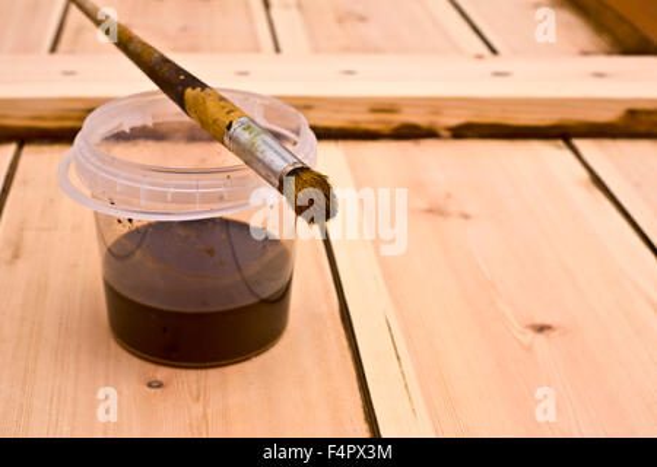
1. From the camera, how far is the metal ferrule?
479 millimeters.
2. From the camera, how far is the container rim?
513 millimeters.
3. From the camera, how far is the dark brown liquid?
545 millimeters.
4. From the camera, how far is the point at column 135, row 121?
602 millimeters.
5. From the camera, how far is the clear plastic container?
568 millimeters.
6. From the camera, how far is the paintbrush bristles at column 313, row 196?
463 millimeters.
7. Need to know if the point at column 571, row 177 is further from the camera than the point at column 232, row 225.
Yes.
